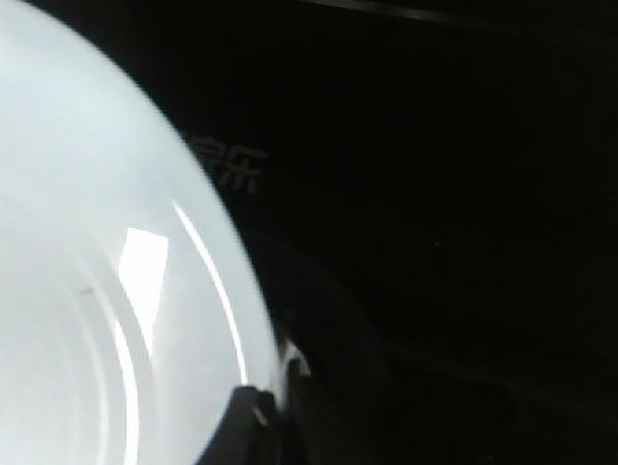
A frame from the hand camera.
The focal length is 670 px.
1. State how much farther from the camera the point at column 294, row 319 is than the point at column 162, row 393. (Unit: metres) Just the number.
0.083
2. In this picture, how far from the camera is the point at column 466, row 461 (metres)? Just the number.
0.186
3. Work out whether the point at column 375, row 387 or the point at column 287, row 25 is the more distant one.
point at column 287, row 25
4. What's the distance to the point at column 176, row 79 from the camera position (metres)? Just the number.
0.234
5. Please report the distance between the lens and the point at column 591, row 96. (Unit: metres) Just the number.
0.205
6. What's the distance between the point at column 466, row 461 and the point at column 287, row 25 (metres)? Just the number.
0.149
